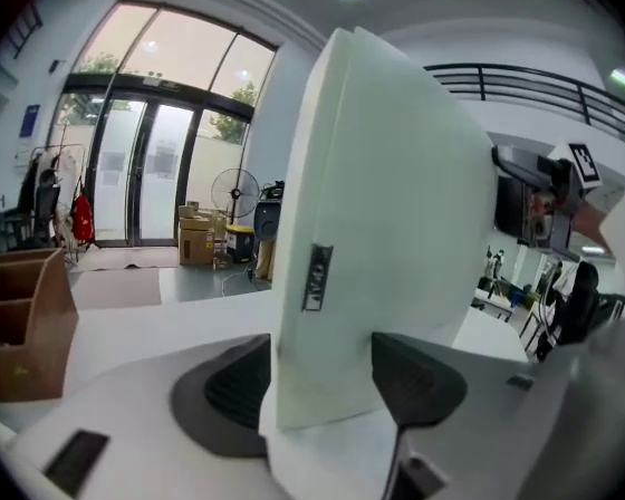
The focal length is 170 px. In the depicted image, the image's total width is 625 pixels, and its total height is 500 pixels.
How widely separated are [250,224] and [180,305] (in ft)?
9.31

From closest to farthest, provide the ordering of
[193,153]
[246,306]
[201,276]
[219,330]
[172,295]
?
1. [219,330]
2. [246,306]
3. [172,295]
4. [201,276]
5. [193,153]

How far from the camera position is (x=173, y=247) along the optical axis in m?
2.43

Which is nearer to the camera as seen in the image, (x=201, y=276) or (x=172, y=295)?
(x=172, y=295)

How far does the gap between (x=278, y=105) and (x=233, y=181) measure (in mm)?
1720

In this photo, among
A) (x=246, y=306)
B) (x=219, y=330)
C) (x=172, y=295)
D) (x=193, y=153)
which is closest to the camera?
(x=219, y=330)

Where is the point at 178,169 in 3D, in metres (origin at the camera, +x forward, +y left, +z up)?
(2.188, 2.195, 1.316)

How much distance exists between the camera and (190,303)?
0.913 feet

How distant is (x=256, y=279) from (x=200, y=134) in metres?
2.61

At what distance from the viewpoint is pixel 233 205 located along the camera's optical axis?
274.1cm

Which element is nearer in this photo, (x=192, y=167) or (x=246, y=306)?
(x=246, y=306)

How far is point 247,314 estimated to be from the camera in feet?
0.96

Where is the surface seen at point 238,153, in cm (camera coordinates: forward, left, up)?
(276.3, 139.1, 179.5)

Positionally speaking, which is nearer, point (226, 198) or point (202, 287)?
point (202, 287)

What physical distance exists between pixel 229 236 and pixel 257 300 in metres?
2.35

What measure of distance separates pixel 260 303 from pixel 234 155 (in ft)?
10.88

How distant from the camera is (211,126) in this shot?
2295mm

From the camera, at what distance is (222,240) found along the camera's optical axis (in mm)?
2320

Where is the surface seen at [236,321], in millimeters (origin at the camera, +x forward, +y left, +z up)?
(265, 133, -124)

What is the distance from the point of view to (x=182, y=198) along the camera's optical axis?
2.36 m

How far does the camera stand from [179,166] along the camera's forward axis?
218.8 cm

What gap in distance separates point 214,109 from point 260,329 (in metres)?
3.59

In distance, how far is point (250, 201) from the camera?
2.81 m
